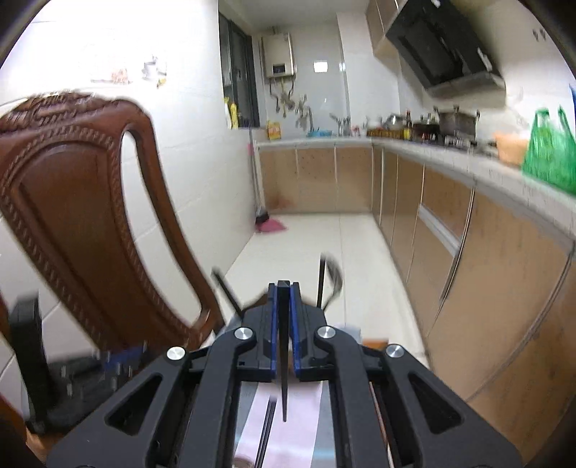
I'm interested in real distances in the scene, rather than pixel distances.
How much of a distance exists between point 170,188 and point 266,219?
1.240 metres

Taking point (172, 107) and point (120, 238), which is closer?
point (120, 238)

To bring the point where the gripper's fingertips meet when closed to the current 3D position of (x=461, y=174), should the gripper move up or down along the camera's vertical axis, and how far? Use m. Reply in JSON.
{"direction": "up", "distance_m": 0.232}

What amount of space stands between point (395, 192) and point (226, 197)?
1152 millimetres

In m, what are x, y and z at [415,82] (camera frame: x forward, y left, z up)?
(1.464, -1.250, 1.453)

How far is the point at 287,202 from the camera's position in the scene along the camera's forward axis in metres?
2.346

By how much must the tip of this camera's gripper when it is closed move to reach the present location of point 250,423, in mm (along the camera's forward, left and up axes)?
(168, 65, -315)

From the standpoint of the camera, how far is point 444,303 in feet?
2.130

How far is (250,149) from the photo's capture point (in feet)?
6.055

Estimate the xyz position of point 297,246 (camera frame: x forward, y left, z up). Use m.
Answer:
(1.774, -0.097, -0.096)

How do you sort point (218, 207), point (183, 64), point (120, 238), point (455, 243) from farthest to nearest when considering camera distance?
point (218, 207)
point (183, 64)
point (455, 243)
point (120, 238)

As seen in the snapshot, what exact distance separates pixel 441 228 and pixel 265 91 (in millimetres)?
2448

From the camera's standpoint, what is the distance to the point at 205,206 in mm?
1229

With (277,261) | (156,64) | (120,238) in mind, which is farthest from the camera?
(277,261)

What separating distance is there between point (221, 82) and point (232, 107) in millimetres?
281

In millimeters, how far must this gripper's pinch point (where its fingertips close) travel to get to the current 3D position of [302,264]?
1415

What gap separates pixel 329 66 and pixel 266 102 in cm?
88.6

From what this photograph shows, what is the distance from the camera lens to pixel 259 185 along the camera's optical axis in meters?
2.099

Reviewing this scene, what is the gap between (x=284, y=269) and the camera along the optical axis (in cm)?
150.7

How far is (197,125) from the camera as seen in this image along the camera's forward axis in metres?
1.088

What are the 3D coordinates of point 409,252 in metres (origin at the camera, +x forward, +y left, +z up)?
(1.080, -0.683, -0.102)

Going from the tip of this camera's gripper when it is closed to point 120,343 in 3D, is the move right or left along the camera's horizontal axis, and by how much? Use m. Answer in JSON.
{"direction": "left", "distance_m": 0.259}

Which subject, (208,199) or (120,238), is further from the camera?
(208,199)

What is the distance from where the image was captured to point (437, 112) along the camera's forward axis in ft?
3.036

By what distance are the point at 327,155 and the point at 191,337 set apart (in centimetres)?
199.0

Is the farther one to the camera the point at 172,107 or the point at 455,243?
the point at 172,107

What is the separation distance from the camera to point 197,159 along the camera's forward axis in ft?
3.727
